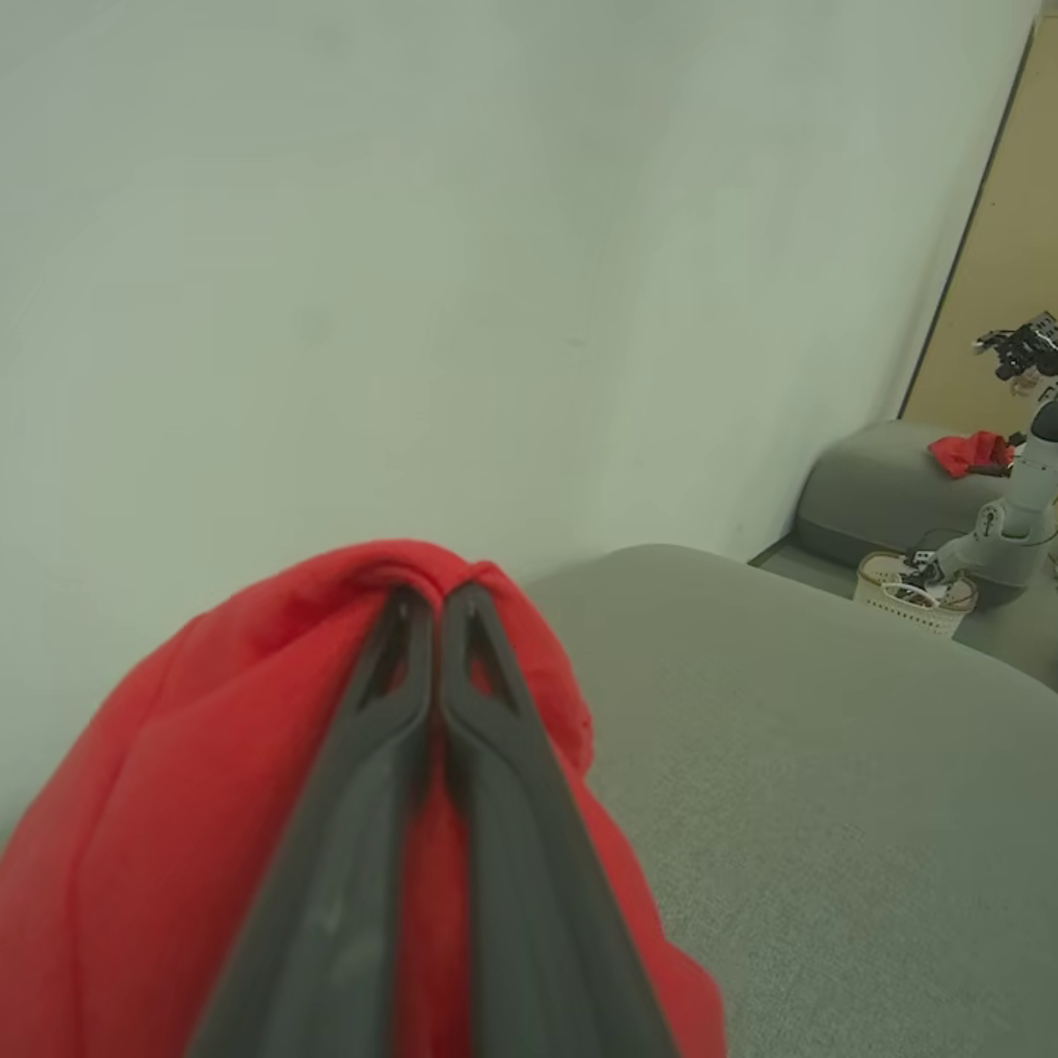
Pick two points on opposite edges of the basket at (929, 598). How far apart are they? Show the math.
True span ≈ 20.8 cm
Edges: (859, 575), (968, 612)
Span in the image = sqrt((968 - 859)^2 + (612 - 575)^2) = 115 px
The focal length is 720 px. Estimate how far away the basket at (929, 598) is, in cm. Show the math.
Distance from the camera = focal length * true span / span in the image = 720 * 20.8 / 115 = 130.2 cm
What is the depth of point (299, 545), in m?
0.447
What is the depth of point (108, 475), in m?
0.344
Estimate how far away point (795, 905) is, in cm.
34.9
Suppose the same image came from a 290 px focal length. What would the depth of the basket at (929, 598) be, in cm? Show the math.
Distance from the camera = focal length * true span / span in the image = 290 * 20.8 / 115 = 52.5 cm
